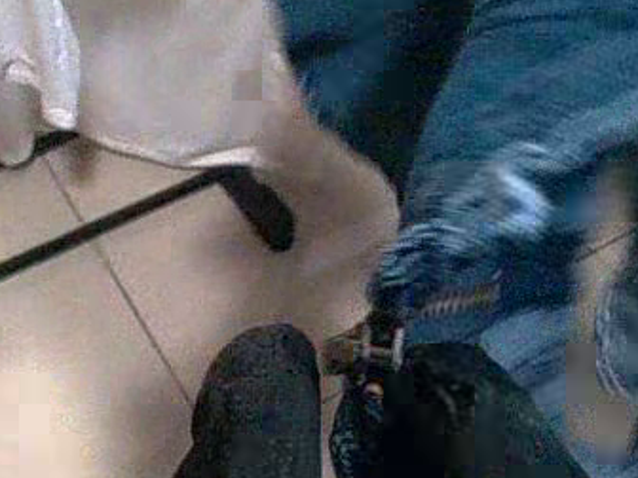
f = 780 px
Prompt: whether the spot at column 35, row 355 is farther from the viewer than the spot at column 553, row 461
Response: yep

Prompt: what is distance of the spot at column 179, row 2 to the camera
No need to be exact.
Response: about 72 cm

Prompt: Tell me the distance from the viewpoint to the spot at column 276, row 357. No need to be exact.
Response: about 9 cm

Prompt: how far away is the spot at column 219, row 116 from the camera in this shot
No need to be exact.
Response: about 87 cm

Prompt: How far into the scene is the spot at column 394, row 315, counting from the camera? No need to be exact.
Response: about 9 cm

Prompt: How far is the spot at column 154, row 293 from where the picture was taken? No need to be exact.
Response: about 84 cm

